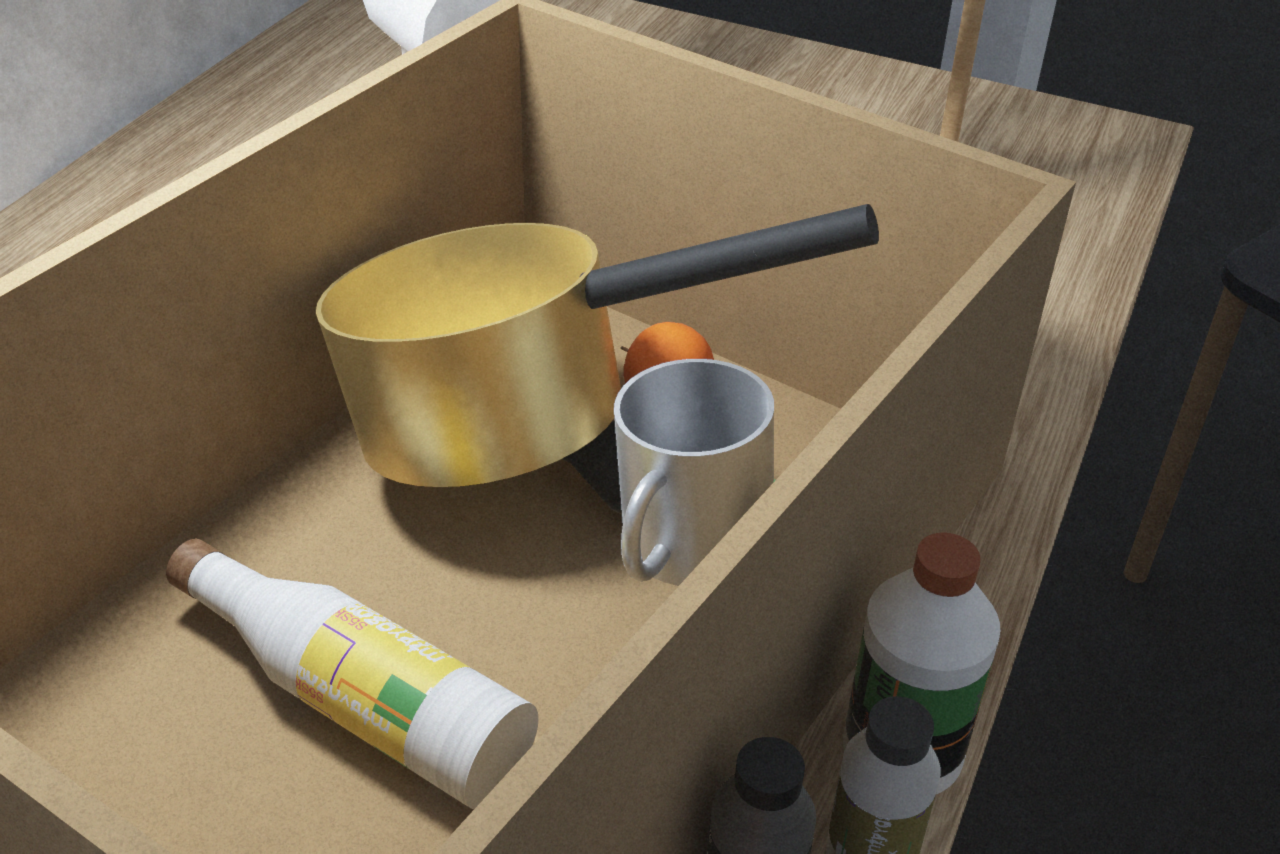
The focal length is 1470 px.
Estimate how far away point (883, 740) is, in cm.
66.9
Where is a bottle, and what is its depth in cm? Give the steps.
Pixel: (763, 803)
Edge pixels: (715, 795), (809, 795)
Size in pixels = 809 − 715 = 94 px
Actual size ≈ 4.2 cm
Depth = focal length × actual size ÷ size in pixels = 1470 × 4.2 ÷ 94 = 65.7 cm
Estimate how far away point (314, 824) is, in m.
0.748
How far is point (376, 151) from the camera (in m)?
0.914
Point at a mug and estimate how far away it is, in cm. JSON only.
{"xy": [689, 481], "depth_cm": 74.9}
